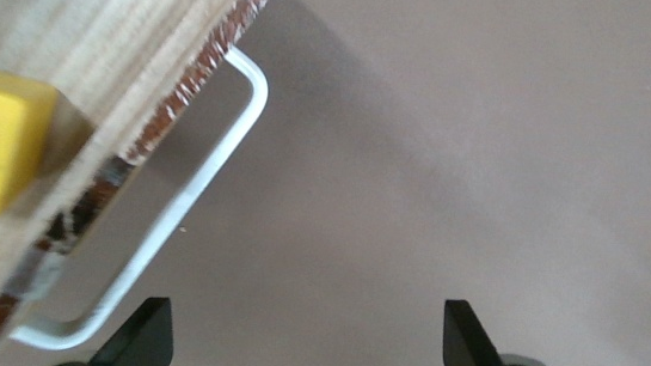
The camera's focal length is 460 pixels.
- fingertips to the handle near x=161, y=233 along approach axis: 0.061 metres
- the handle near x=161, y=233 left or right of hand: left
